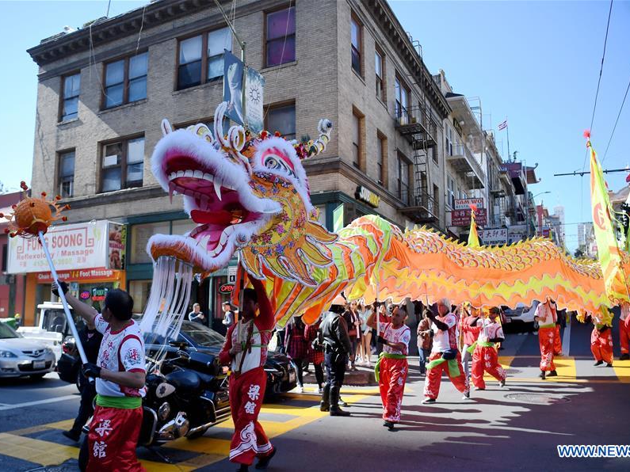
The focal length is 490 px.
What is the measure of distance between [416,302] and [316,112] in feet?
26.5

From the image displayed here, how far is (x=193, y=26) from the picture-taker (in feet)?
56.9

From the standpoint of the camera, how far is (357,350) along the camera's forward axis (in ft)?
42.5

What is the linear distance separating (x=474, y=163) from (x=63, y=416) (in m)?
29.9

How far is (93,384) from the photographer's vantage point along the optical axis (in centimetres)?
563

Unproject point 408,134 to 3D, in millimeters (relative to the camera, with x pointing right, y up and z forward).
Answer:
(3933, 4275, 20496)

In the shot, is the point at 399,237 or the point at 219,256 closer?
the point at 219,256

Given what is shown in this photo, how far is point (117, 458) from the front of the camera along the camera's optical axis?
3.35 m

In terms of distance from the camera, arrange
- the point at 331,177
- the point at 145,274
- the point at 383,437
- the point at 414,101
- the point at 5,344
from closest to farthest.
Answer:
the point at 383,437
the point at 5,344
the point at 331,177
the point at 145,274
the point at 414,101

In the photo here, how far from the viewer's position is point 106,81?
19437 mm

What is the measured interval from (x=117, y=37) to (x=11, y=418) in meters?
16.0

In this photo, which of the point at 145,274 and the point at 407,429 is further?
the point at 145,274

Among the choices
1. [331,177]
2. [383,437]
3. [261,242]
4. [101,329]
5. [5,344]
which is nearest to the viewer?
[101,329]

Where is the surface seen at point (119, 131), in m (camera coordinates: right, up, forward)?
(-7.32, 3.90, 18.51)

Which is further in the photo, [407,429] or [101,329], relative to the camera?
[407,429]

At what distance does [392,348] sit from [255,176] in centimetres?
322

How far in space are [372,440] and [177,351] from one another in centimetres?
276

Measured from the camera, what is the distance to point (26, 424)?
22.9 feet

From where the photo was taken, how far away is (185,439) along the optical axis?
618cm

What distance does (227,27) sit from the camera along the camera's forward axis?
16773mm

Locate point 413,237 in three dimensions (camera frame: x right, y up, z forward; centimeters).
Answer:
(148, -2, 736)

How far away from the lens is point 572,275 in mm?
8264

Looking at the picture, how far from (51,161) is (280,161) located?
1855 centimetres
